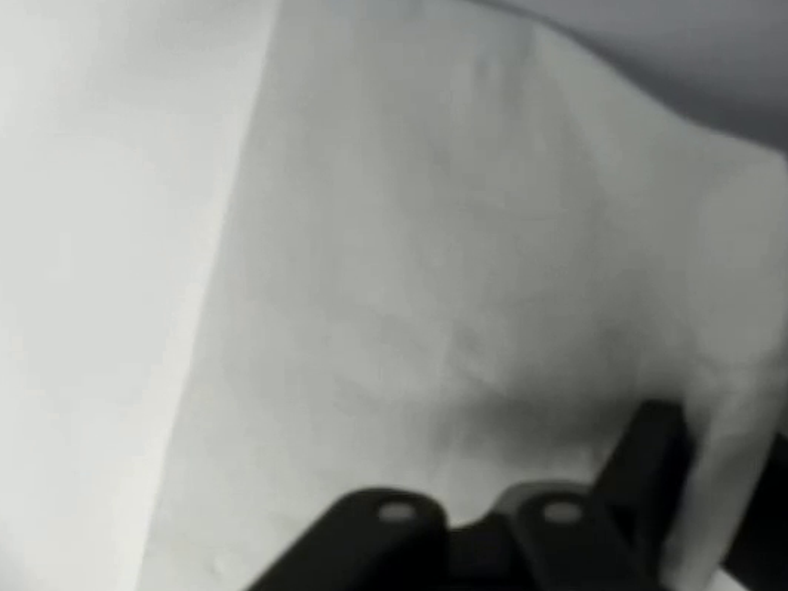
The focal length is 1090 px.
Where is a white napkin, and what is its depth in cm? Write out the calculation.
Pixel: (516, 255)
Edges: (208, 295), (768, 437)
Apparent size = √((768 - 208)² + (437 - 295)²) = 578 px
Physical size ≈ 8.4 cm
Distance = focal length × physical size / apparent size = 1090 × 8.4 / 578 = 15.8 cm
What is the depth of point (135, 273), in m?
0.160
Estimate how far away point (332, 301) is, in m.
0.160
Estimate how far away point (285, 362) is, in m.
0.163
